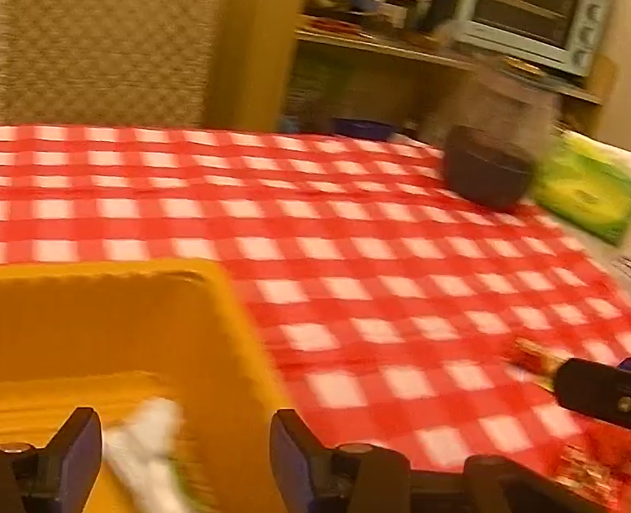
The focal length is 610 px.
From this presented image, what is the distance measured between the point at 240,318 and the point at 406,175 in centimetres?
44.6

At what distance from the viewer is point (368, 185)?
67.4 centimetres

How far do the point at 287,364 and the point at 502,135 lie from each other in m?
0.416

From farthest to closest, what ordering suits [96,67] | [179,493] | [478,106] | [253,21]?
[253,21]
[96,67]
[478,106]
[179,493]

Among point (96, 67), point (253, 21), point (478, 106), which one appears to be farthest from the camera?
point (253, 21)

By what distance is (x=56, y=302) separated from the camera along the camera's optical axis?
1.019 feet

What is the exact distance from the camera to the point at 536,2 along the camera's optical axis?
1358 millimetres

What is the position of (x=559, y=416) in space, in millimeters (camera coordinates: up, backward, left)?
(-118, -425, -191)

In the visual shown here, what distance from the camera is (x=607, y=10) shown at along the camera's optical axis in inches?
55.25

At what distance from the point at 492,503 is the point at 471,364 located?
15.01 inches

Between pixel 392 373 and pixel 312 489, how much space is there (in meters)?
0.324

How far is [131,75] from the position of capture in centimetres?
116.5

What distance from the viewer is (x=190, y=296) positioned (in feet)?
1.129

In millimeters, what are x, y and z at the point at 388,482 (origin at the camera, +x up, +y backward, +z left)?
(-36, -92, -13)

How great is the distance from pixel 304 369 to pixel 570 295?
1.082 feet

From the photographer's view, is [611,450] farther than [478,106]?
No

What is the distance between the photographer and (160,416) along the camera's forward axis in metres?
0.294

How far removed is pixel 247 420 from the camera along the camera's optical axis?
28.3 cm

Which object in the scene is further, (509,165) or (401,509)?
(509,165)

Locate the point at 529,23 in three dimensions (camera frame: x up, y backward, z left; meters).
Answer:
(0.570, -1.368, -0.554)

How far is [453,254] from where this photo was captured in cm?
58.9

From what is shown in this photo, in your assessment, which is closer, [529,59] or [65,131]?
[65,131]

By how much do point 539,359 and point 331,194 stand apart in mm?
270
